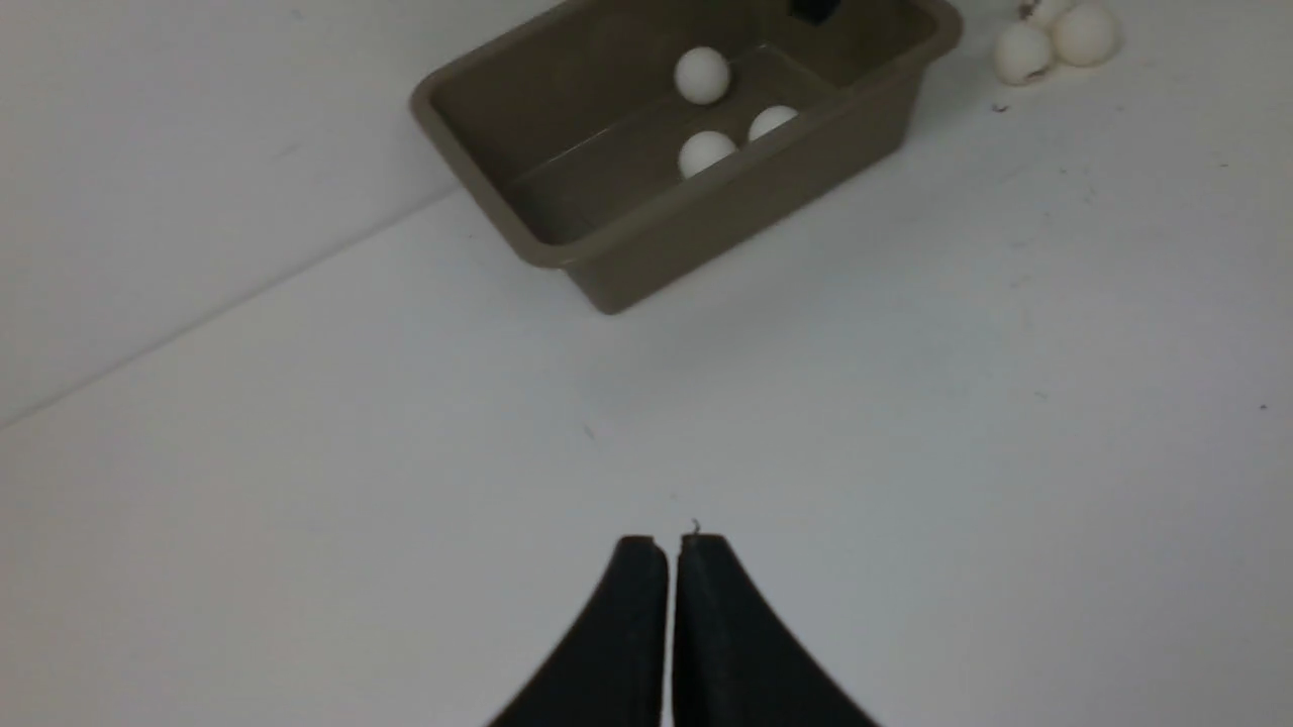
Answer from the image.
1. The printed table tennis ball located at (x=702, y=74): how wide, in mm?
Approx. 39 mm
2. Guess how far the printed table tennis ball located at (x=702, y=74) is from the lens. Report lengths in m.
Approx. 0.645 m
